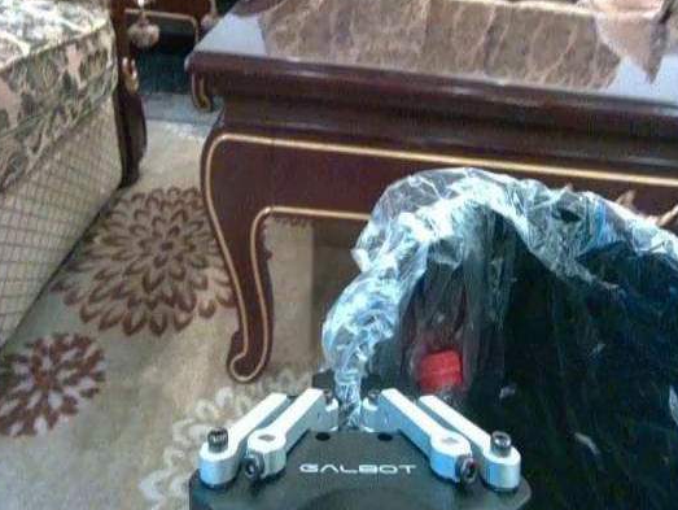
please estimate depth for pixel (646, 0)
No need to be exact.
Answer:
Estimated at 188 centimeters.
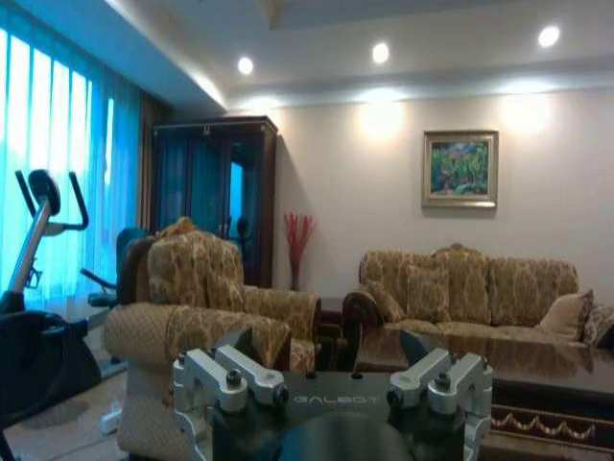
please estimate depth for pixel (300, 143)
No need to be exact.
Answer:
Estimated at 399 centimeters.
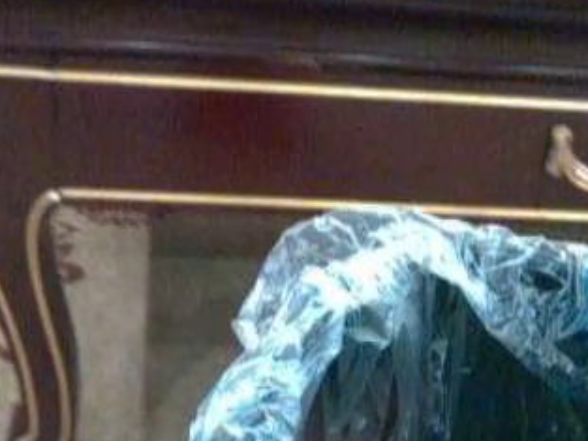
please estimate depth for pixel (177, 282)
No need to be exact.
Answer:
Estimated at 109 centimeters.
